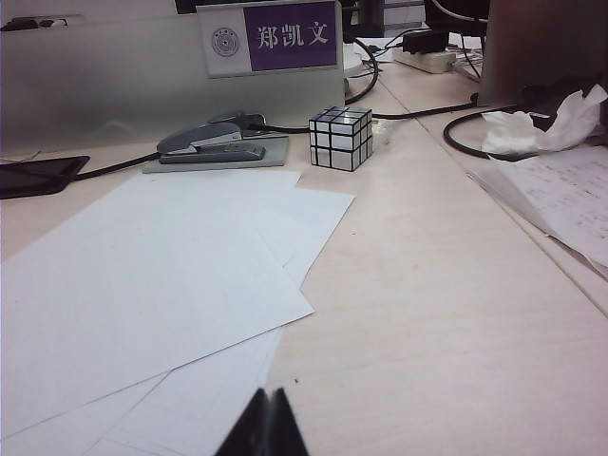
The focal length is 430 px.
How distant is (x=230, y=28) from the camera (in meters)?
0.561

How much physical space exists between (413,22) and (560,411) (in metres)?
4.360

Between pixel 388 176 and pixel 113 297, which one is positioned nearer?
pixel 113 297

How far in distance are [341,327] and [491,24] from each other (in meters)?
0.521

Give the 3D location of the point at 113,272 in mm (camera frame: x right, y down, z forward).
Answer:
(-168, 39, 372)

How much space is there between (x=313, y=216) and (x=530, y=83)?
17.27 inches

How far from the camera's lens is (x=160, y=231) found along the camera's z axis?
0.422 m

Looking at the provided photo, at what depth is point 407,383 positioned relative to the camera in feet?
0.843

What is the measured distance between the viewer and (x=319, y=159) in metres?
0.517

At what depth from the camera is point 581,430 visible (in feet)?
0.736

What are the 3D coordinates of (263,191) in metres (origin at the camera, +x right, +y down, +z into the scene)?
(-0.051, -0.039, 0.478)

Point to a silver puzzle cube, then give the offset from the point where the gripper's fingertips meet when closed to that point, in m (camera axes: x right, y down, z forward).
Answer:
(339, 138), offset (0.043, -0.137, 0.392)

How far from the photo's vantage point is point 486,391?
24.8 centimetres

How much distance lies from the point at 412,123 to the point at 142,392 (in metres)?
0.498

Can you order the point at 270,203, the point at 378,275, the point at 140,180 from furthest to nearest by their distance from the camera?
1. the point at 140,180
2. the point at 270,203
3. the point at 378,275

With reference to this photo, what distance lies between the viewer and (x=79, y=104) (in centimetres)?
61.4

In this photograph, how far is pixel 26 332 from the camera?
1.044 feet

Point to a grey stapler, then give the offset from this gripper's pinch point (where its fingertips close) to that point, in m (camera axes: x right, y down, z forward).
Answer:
(215,143), offset (-0.109, -0.141, 0.447)

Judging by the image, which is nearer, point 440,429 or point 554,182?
point 440,429
